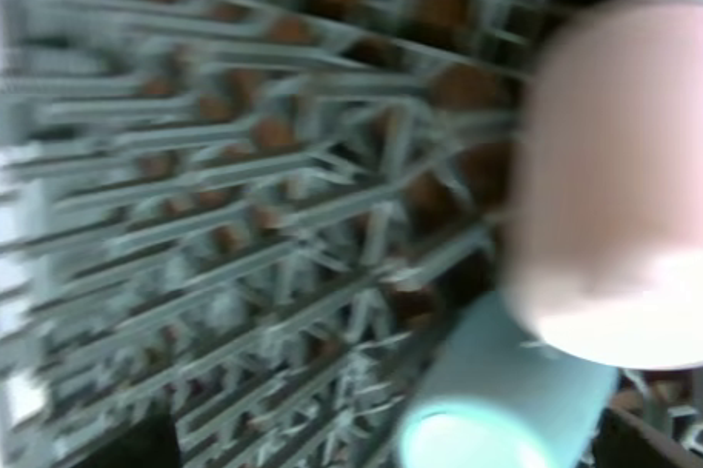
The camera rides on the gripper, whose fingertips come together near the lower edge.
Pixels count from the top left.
I need the approach-axis distance from the fingertips to the blue cup. Round it.
=> 2 inches
Does the blue cup appear on the right-hand side relative to the gripper?
=> Yes
